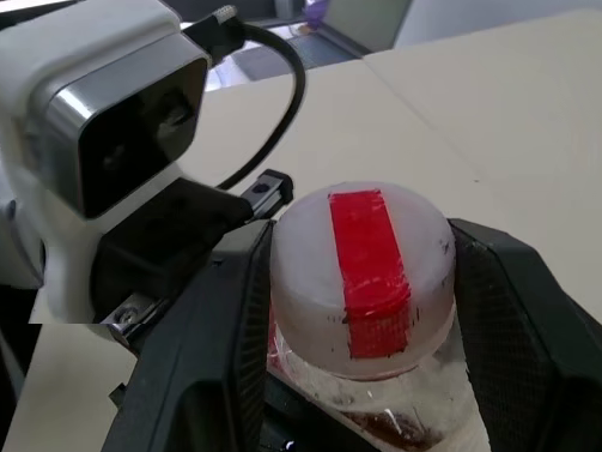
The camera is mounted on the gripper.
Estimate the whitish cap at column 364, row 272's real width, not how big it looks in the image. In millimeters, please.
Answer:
About 33 mm.
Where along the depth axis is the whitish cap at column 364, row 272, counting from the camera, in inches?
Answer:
About 3.3 in.
